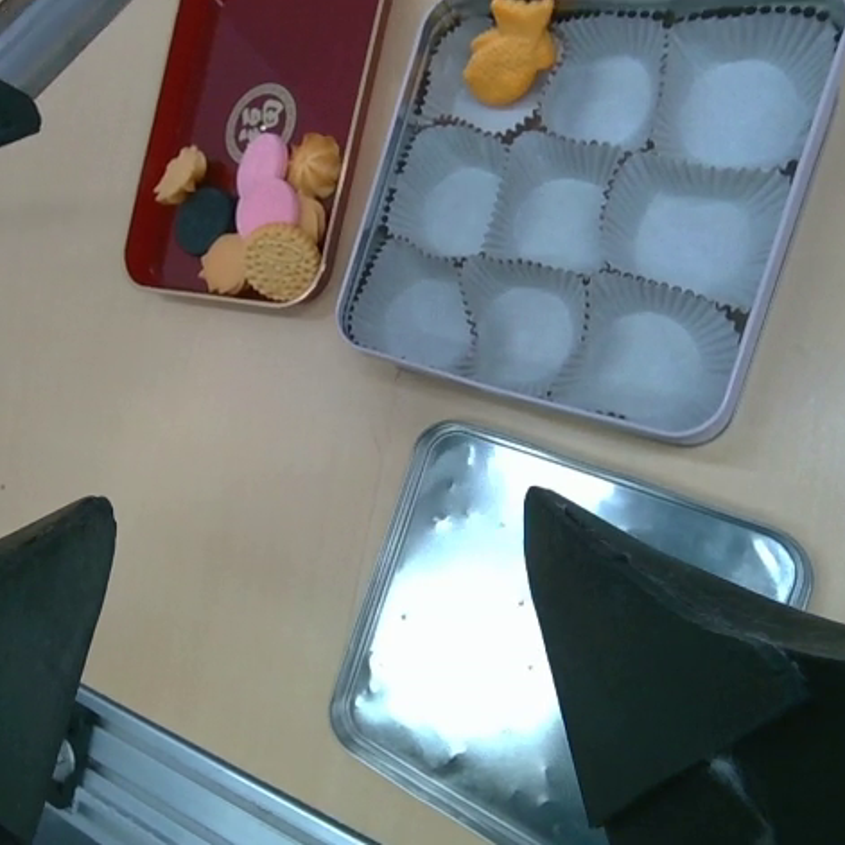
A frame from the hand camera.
Operator: The orange cookie at (x=284, y=261) vs. the red tray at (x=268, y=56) — which is nearer the gripper? Answer in a sentence.
Robot: Relative to the fingertips, the closer of the orange cookie at (x=284, y=261) and the red tray is the orange cookie.
Operator: Still short of the pink cookie at (x=271, y=200) after the jaws advance 10 centimeters straight ahead? (Y/N)
Robot: Y.
Operator: how far away is the white fluted paper cup at (x=693, y=226) from the camera in this shot
Round it. Answer in a sentence.
Robot: The camera is separated from the white fluted paper cup at (x=693, y=226) by 32 centimeters.
Operator: Which direction and how far sideways to align the fingertips with the pink cookie at (x=271, y=200)? Round it. Answer in a sentence.
Robot: Measured sideways from the fingers, the position of the pink cookie at (x=271, y=200) is 3 centimeters to the left.
